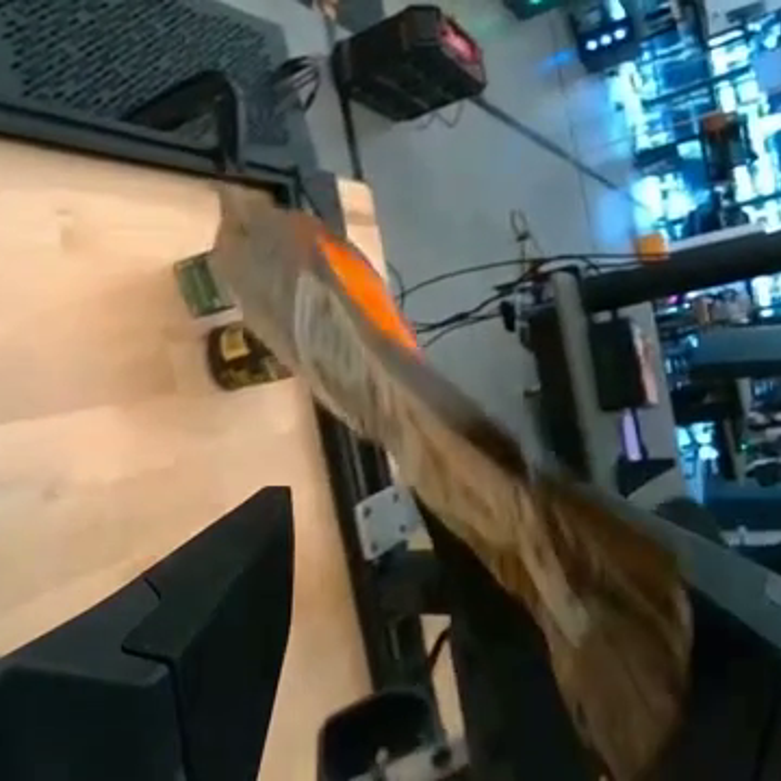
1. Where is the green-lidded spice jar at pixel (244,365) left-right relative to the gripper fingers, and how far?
About 89 mm to the left.
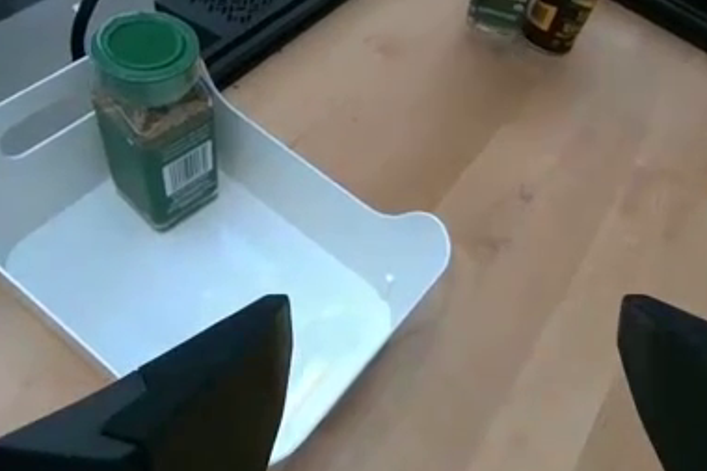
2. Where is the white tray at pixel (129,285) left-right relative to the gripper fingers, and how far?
About 147 mm to the left.
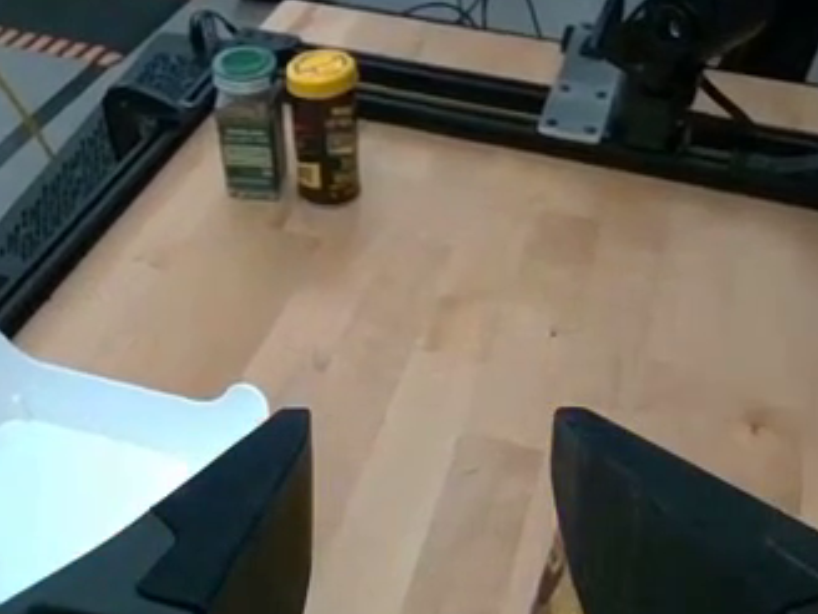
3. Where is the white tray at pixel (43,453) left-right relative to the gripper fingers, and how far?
About 191 mm to the left.
